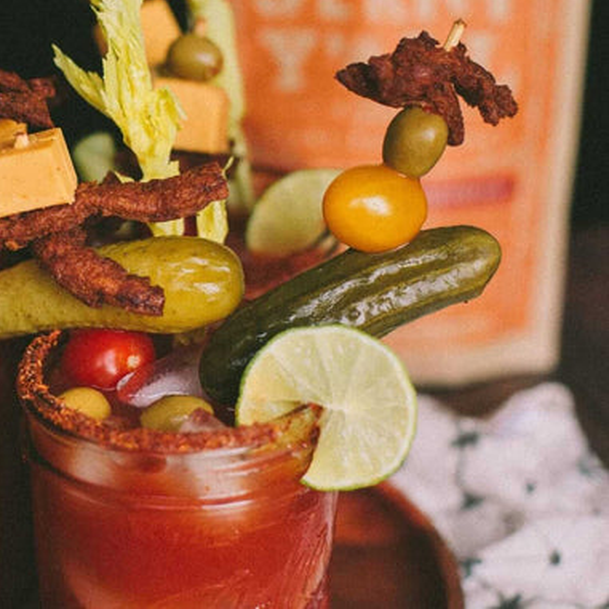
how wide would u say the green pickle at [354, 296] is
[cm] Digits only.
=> 2.3
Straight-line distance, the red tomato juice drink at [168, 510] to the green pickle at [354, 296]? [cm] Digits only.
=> 7.4
